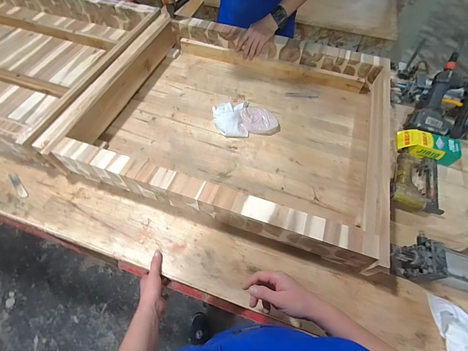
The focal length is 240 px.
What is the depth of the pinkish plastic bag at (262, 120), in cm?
77.5
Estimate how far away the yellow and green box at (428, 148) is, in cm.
72.5
